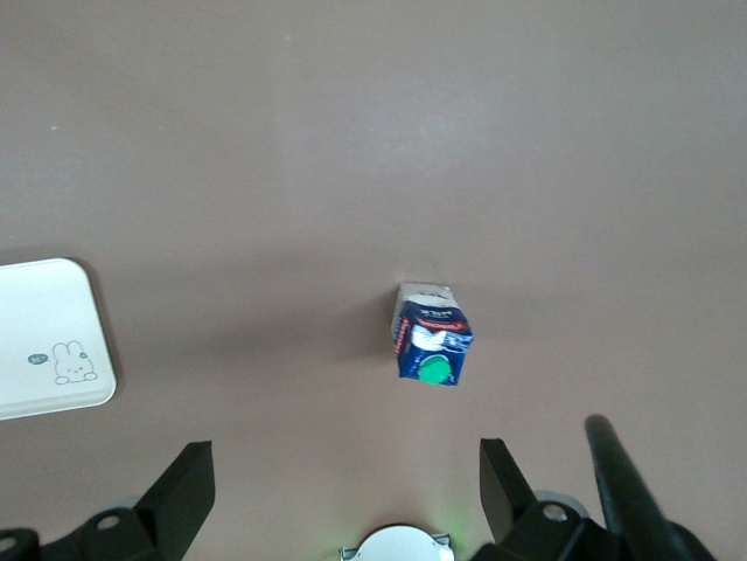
For the fingers to line up with the green cap, the hand should shift 7.9 centimeters right.
To be level with the green cap, the gripper must still advance 33.4 centimeters.
